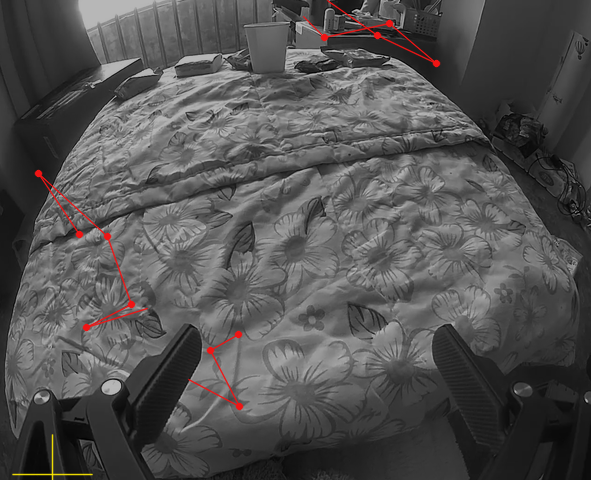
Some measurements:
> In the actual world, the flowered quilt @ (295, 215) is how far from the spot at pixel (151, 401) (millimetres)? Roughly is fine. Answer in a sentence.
The 3D distance between the flowered quilt @ (295, 215) and the spot at pixel (151, 401) comes to 189 millimetres.
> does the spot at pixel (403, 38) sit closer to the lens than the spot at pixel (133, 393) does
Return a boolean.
false
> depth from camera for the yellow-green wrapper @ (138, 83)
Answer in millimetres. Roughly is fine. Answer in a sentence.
As far as I can tell, the yellow-green wrapper @ (138, 83) is 387 millimetres from the camera.
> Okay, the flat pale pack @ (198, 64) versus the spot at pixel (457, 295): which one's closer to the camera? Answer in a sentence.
The flat pale pack @ (198, 64) and the spot at pixel (457, 295) differ in depth, and the closer of them is the spot at pixel (457, 295).
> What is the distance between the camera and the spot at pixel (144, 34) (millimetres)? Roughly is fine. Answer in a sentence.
The z-distance from the camera to the spot at pixel (144, 34) is 1587 millimetres.
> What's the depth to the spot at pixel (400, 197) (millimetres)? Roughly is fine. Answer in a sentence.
The spot at pixel (400, 197) is at a depth of 248 millimetres.
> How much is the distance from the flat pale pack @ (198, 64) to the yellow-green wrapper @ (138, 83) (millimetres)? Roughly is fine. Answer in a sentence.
The 3D distance between the flat pale pack @ (198, 64) and the yellow-green wrapper @ (138, 83) comes to 109 millimetres.
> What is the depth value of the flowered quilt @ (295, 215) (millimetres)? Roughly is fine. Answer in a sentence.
The flowered quilt @ (295, 215) is at a depth of 237 millimetres.
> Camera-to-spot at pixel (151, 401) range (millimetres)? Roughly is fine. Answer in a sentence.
From where the picture was taken, the spot at pixel (151, 401) is about 64 millimetres away.
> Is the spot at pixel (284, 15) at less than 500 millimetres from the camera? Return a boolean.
false
